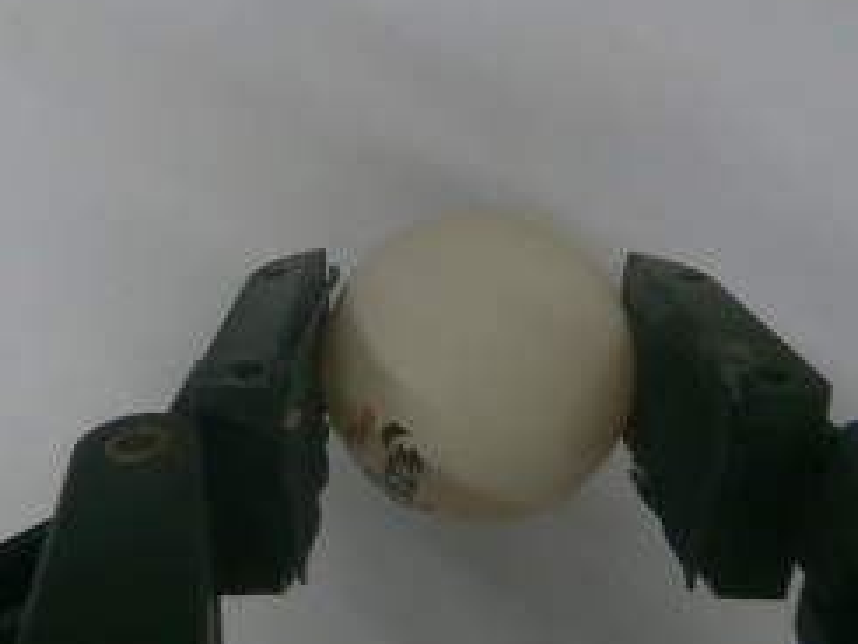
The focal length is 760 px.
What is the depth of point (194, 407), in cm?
7.3
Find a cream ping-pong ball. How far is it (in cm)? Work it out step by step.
Location: (478, 372)
Edges: (323, 369), (632, 369)
Size in pixels = 632 - 323 = 309 px
Physical size ≈ 3.6 cm
Depth = focal length · physical size / size in pixels = 760 · 3.6 / 309 = 8.9 cm
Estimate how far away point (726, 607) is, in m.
0.140
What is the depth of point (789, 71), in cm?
17.4
